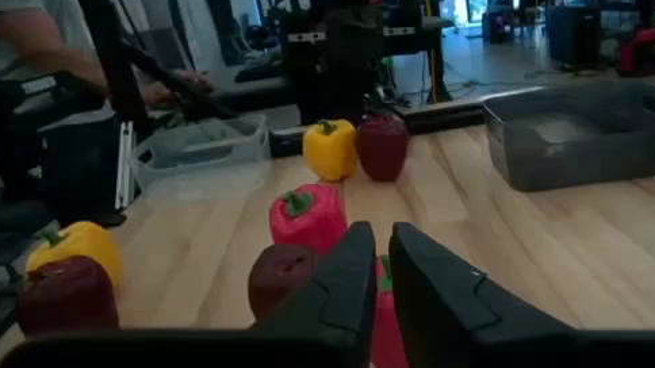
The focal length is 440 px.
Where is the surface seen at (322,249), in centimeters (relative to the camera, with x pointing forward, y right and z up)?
(38.6, -0.4, -5.7)

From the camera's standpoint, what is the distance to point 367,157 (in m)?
0.571

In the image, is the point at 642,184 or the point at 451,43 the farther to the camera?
the point at 451,43

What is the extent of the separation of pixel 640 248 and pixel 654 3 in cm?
457.0

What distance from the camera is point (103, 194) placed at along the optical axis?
0.785 metres

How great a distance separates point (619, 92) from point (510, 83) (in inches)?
135.87

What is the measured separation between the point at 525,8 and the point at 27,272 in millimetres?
5277

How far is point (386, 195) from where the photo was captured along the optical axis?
55.7cm

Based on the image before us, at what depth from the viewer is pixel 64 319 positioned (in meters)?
0.341

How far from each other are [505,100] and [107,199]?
2.146 ft

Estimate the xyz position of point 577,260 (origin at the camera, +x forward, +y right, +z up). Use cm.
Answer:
(37.1, 21.4, -6.6)

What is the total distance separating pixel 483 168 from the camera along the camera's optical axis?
0.577 metres

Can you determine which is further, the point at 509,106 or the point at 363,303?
the point at 509,106

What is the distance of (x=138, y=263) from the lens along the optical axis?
51.2 centimetres

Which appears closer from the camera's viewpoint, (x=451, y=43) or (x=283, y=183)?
(x=283, y=183)

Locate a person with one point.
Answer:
(0, 0)

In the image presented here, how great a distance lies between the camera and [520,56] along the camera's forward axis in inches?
174.63

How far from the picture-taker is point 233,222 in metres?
0.563
